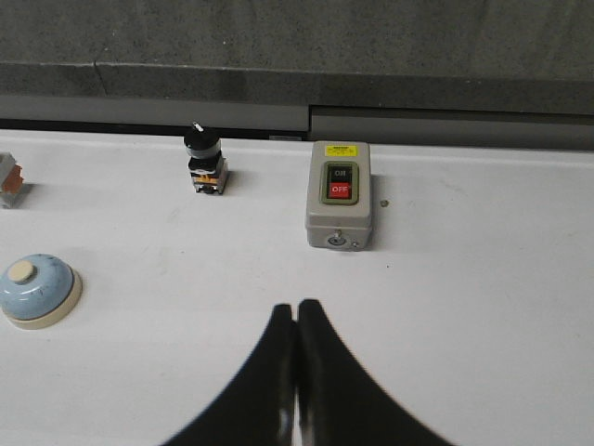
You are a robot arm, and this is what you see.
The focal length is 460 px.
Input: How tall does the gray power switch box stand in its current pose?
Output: 5.3 cm.
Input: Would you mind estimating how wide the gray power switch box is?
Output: 5.6 cm.
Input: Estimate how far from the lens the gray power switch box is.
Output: 39.5 cm.
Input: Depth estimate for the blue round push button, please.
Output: 37.1 cm.
